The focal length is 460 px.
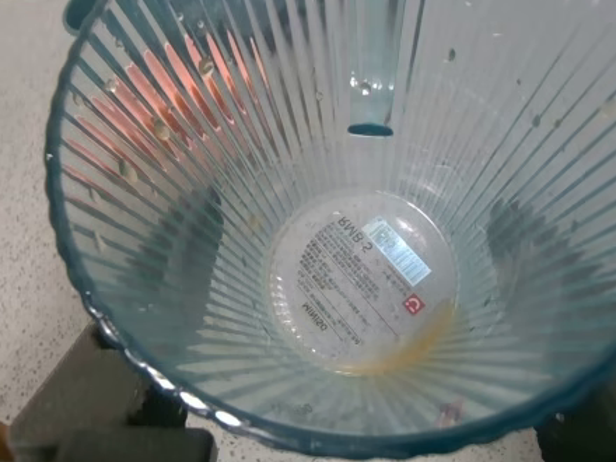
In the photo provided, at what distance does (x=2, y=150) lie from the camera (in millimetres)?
550

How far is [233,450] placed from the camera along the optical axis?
29.2cm

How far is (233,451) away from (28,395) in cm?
18.9

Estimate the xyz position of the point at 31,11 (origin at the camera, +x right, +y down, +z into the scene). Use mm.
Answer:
(-445, -352, 732)

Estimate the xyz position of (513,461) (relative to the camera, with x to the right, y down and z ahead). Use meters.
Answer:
(0.113, 0.127, 0.247)

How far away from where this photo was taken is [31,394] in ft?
1.19

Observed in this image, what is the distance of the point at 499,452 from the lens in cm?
25.1

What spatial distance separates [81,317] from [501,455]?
1.098ft

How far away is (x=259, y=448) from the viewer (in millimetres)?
288

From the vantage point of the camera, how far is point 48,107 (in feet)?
1.87

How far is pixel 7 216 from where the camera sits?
1.584ft

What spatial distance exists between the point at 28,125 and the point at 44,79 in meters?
0.09

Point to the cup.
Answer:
(380, 207)

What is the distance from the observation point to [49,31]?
677mm
